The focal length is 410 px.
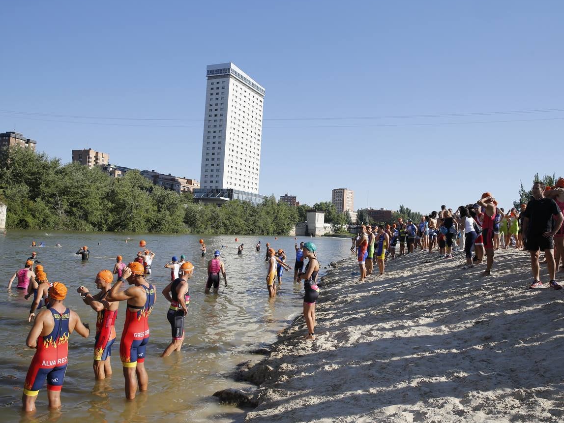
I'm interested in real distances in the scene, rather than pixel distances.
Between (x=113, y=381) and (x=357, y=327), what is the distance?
447 centimetres

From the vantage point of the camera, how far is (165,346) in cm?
892

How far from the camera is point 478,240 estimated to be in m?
11.0

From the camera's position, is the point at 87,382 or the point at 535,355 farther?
the point at 87,382

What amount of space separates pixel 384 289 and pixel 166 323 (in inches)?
246

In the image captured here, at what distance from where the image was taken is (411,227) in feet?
73.4

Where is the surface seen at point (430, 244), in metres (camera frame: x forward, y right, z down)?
(19.66, 7.33, 1.65)

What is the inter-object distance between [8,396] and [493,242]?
40.0ft

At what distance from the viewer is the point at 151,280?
18933 millimetres

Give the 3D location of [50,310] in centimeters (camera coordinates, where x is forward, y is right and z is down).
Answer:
(526, -292, 126)

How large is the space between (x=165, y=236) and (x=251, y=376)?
62.8 m

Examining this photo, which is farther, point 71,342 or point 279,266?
point 279,266

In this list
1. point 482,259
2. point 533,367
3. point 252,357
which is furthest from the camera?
point 482,259

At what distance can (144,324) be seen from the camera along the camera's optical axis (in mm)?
6011

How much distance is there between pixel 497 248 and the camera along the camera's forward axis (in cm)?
1571

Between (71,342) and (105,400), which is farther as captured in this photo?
(71,342)

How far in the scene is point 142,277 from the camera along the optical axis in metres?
6.16

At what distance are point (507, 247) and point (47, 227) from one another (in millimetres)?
59031

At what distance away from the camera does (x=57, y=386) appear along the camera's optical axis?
5498 millimetres

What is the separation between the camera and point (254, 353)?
338 inches

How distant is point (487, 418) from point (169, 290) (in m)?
5.81

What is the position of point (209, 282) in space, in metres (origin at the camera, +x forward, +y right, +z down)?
(15.03, -2.66, 2.60)

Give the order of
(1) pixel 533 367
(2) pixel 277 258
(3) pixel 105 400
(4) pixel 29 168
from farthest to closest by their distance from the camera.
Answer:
(4) pixel 29 168
(2) pixel 277 258
(3) pixel 105 400
(1) pixel 533 367
